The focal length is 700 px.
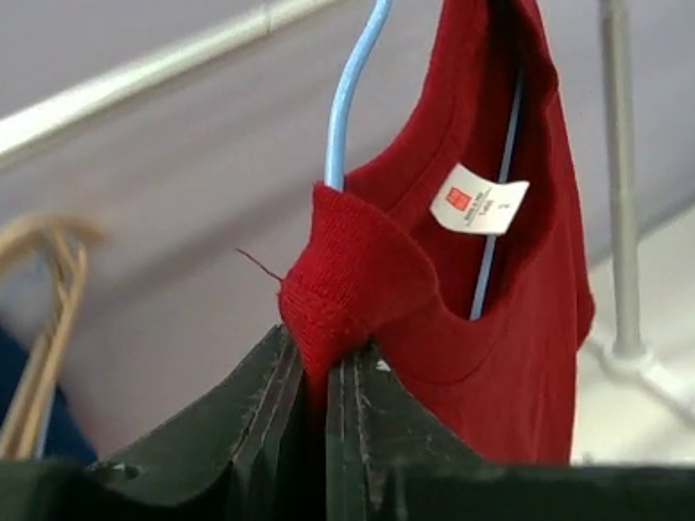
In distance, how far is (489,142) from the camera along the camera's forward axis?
246 mm

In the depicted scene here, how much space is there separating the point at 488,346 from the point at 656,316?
29.03 inches

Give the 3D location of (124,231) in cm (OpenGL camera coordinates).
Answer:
(-20.3, 2.6, -63.6)

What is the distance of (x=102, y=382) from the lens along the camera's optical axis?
70.0 cm

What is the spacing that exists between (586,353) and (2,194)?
0.64 meters

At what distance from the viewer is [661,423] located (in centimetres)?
73.4

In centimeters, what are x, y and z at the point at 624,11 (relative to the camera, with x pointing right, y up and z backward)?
(20.8, 18.7, -52.2)

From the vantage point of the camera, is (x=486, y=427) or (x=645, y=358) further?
(x=645, y=358)

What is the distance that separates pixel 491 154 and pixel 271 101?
16.99 inches

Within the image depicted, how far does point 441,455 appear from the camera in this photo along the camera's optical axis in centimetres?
8.0

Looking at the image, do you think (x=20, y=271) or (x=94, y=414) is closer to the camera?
(x=20, y=271)

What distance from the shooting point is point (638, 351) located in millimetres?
774

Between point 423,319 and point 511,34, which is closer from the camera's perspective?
point 423,319

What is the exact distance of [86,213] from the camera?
24.09 inches

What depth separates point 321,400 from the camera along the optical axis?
0.373 feet

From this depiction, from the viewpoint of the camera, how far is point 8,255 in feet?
1.56

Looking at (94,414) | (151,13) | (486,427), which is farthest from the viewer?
(94,414)

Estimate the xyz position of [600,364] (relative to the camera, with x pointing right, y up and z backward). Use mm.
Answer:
(292, -120, -804)

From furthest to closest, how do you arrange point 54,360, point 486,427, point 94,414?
point 94,414 → point 54,360 → point 486,427

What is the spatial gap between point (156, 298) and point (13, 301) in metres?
0.13

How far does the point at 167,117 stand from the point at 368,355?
530 millimetres

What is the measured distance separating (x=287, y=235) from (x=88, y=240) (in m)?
0.20

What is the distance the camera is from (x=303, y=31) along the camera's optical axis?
629 millimetres
